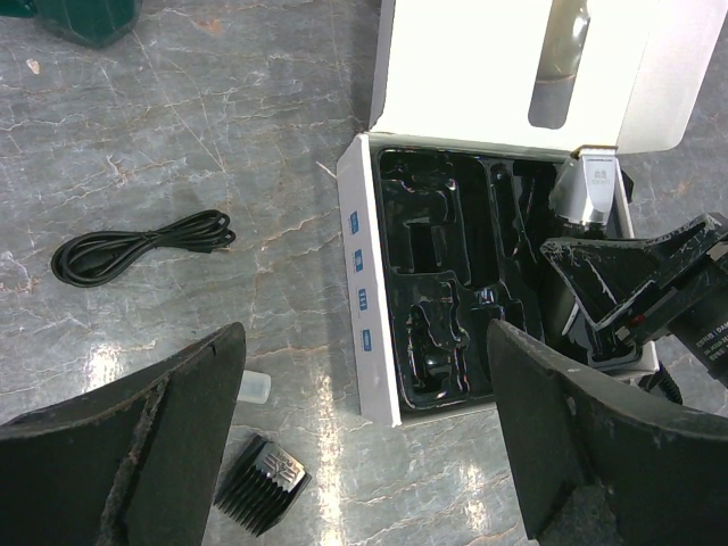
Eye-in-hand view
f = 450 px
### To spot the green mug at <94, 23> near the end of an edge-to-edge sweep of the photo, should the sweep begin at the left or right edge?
right

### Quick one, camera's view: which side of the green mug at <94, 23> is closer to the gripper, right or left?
right

